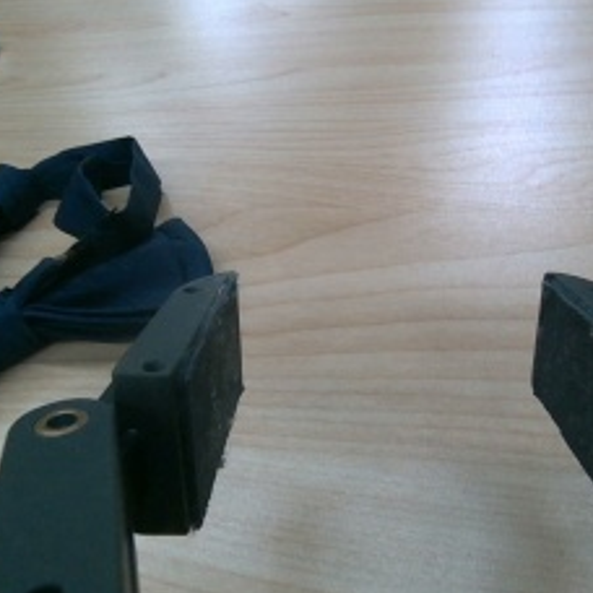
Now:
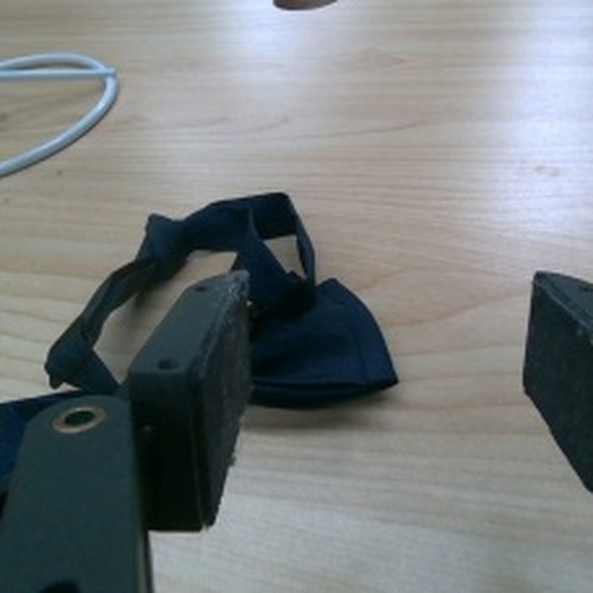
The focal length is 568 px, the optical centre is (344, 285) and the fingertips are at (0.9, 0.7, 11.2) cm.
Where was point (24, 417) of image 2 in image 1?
out of view
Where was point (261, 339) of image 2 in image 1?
[84, 274]
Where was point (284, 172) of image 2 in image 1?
[155, 123]
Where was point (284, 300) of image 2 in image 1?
[112, 237]
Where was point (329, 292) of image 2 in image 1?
[167, 230]
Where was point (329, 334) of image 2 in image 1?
[154, 266]
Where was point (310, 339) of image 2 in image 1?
[135, 272]
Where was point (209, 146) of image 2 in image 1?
[83, 103]
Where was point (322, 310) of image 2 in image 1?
[154, 245]
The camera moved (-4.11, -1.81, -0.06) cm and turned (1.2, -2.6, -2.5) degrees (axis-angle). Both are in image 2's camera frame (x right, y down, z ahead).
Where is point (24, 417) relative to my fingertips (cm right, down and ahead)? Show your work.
In image 1: out of view, so can't triangulate
Estimated depth: about 15.1 cm
Right of the camera = (x - centre x) * depth / focal length = (24 - 344) * 15.1 / 568 = -8.5 cm
Down from the camera = (y - centre y) * depth / focal length = (417 - 285) * 15.1 / 568 = 3.5 cm
From the fingertips = (right, down, depth) - fingertips = (-8.5, 3.5, 15.1) - (0.9, 0.7, 11.2) = (-9.4, 2.8, 3.9) cm
Is that point where the fingertips would close? no
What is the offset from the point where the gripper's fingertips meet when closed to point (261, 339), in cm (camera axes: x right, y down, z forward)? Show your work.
In image 1: (84, 274)
Lens distortion: small
Without the rotation = (84, 274) rotated by (-1.2, 2.6, 2.5) degrees = (115, 275)
Shift in x = 115 - 261 = -146 px
Pixels from centre = 115 - 344 = -229 px
Depth = (focal length * move right - pixels from centre * move ahead) / shift = (568 * (-4.11) - (-229) * (-0.06)) / (-146) = (-2334.48 - 13.74) / (-146) = -2348.22 / (-146) = 16.1 cm
Right of the camera = (x - centre x) * depth / focal length = (261 - 344) * 16.1 / 568 = -2.4 cm
Down from the camera = (y - centre y) * depth / focal length = (339 - 285) * 16.1 / 568 = 1.5 cm
From the fingertips = (right, down, depth) - fingertips = (-2.4, 1.5, 16.1) - (0.9, 0.7, 11.2) = (-3.3, 0.8, 4.9) cm
Is that point where the fingertips would close? no
